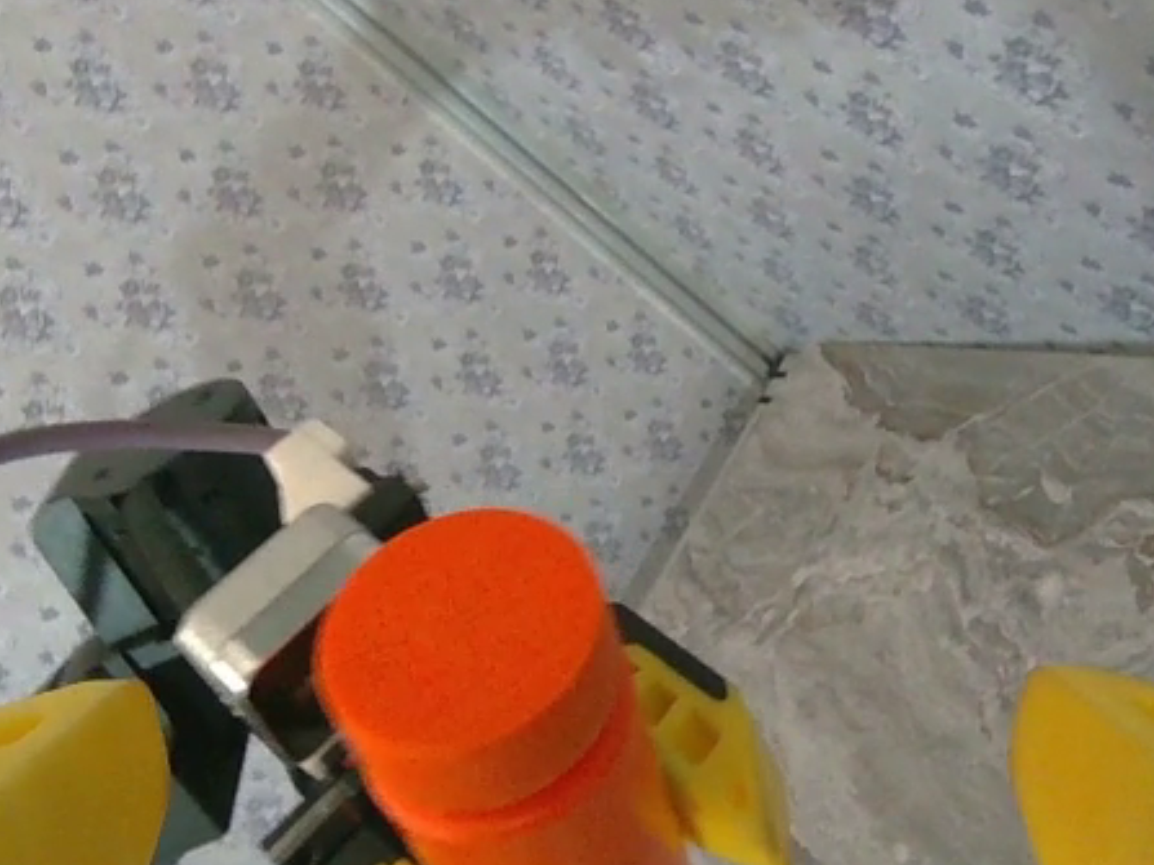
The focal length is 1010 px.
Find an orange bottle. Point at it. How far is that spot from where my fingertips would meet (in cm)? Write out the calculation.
Where the fingertips would meet: at (587, 723), depth ≈ 9.3 cm
Orange bottle: at (473, 670), depth ≈ 16.6 cm
Ahead = object depth - fingertip depth = 16.6 - 9.3 = 7.3 cm
Right of the fingertips ≈ -1.8 cm
Down from the fingertips ≈ 1.9 cm
Total distance = sqrt(ahead^2 + right^2 + down^2) = sqrt(7.3^2 + (-1.8)^2 + 1.9^2) = 7.8 cm
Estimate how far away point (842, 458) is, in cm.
80.7
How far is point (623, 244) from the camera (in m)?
0.956
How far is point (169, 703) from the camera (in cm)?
30.9
